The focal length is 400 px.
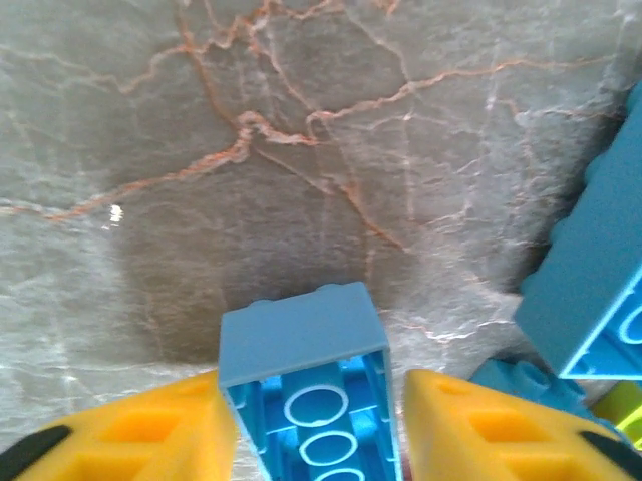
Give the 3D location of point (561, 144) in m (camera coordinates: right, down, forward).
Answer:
(0.052, -0.020, 0.082)

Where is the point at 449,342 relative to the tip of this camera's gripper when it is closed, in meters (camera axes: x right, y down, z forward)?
(0.036, -0.007, 0.016)

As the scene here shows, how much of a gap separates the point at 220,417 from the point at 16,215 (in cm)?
5.4

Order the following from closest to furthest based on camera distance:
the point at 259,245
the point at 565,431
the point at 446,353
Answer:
the point at 565,431, the point at 259,245, the point at 446,353

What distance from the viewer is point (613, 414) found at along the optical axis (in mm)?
134

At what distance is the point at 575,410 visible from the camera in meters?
0.111

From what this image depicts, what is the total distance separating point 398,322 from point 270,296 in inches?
1.37

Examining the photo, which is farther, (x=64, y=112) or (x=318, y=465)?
(x=318, y=465)

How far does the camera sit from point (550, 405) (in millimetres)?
109

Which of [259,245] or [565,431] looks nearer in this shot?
[565,431]

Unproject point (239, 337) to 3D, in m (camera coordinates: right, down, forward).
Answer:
(-0.015, 0.019, 0.079)

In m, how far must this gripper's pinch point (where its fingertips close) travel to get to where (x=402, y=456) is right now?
0.067

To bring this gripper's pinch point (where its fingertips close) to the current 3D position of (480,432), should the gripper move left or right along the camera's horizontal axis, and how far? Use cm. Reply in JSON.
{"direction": "right", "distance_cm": 2.8}

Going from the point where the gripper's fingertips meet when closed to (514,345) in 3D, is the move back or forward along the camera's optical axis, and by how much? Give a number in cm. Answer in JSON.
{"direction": "forward", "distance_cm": 2.1}

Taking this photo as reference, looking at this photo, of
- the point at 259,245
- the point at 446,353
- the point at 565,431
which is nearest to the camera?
the point at 565,431

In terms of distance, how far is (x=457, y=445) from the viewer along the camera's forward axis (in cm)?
6.1

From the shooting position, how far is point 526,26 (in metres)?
0.069

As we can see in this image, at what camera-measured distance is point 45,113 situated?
0.064 metres

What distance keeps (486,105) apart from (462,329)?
0.197ft

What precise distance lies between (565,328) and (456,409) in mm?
34

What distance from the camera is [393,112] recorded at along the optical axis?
0.073m

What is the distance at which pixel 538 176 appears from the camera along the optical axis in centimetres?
8.6

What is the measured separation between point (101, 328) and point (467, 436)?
78mm

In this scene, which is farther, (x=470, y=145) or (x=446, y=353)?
(x=446, y=353)

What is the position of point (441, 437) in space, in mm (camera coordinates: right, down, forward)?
(22, 34, 68)

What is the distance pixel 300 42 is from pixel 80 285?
6.5cm

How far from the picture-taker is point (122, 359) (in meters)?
0.095
